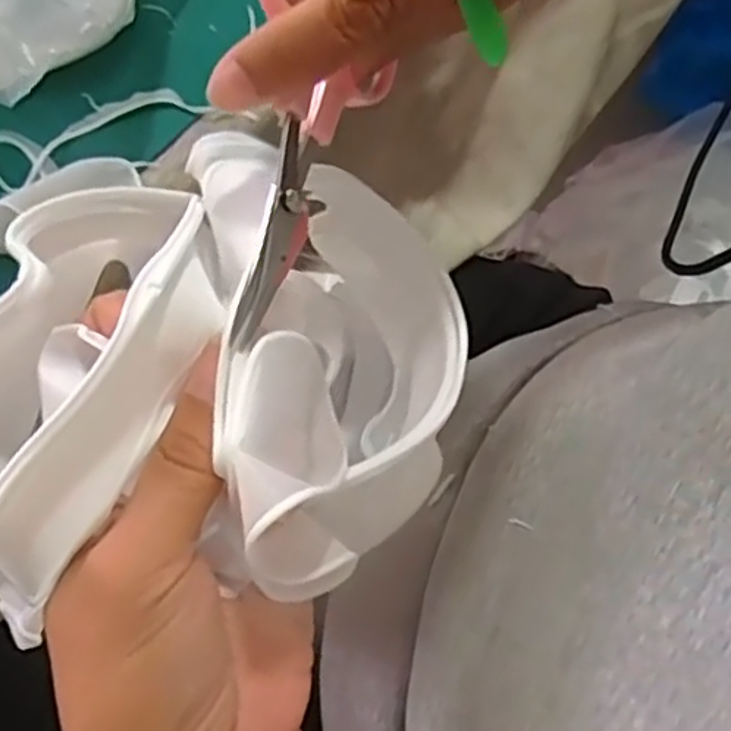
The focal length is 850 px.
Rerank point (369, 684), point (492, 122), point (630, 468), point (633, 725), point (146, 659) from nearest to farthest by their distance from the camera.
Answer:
point (146, 659) → point (633, 725) → point (630, 468) → point (369, 684) → point (492, 122)

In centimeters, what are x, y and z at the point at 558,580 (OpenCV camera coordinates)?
(5.7, 6.3, 25.3)

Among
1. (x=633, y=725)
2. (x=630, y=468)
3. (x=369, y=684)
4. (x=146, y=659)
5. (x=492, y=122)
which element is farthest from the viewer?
(x=492, y=122)

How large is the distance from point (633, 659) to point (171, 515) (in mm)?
122

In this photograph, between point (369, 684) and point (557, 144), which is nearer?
point (369, 684)

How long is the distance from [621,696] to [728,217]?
0.826 metres

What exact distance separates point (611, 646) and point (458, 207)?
31.4 centimetres

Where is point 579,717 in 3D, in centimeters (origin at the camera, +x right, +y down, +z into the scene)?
(5.5, 9.0, 21.9)

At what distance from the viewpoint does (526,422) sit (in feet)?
1.152

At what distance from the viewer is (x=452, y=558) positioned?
347 mm

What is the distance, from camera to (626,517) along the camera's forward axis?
0.244 m

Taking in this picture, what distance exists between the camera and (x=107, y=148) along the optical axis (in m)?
0.370

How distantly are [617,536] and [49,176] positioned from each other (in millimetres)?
266

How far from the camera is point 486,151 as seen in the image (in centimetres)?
49.0

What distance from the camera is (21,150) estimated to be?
1.210ft

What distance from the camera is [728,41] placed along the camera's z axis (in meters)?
0.988

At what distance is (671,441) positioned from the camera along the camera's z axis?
25.0cm

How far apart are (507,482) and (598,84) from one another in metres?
0.304

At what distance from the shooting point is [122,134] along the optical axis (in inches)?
14.61

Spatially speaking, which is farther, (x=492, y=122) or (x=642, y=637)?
(x=492, y=122)

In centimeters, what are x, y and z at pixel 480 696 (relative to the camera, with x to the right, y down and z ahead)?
(3.4, 9.8, 25.4)

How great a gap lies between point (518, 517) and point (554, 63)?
29.3 cm
